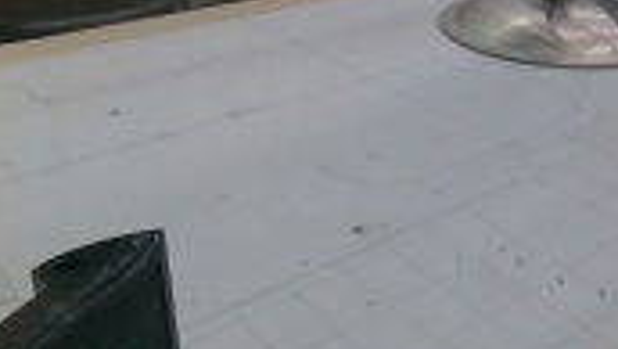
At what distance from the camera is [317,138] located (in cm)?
35.7

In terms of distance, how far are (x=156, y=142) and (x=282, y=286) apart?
124 mm

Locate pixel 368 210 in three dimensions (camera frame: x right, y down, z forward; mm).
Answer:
(24, 14, 300)

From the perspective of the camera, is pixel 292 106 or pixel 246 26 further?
pixel 246 26

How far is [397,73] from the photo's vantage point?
426 mm

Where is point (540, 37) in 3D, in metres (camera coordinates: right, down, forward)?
(0.138, -0.082, 0.454)

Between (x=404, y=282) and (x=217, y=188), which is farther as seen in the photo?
(x=217, y=188)

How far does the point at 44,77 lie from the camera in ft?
1.422

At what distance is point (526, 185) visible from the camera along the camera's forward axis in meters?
0.311

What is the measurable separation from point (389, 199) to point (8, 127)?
0.181m

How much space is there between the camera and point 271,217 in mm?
300

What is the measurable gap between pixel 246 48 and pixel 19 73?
4.54 inches

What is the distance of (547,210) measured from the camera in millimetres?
293

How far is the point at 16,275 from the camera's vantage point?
275 mm

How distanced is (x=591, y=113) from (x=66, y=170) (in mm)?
240

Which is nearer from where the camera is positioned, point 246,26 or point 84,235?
point 84,235

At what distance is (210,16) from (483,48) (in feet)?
0.582

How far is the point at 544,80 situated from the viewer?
1.348ft

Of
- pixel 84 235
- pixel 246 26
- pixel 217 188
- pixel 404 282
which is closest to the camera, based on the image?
pixel 404 282

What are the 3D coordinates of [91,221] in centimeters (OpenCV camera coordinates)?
(-7.6, 1.7, 30.3)

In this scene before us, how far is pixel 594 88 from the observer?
1.321ft

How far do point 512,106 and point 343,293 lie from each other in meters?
0.173

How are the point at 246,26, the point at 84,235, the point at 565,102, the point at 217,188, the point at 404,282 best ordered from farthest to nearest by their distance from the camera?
the point at 246,26
the point at 565,102
the point at 217,188
the point at 84,235
the point at 404,282
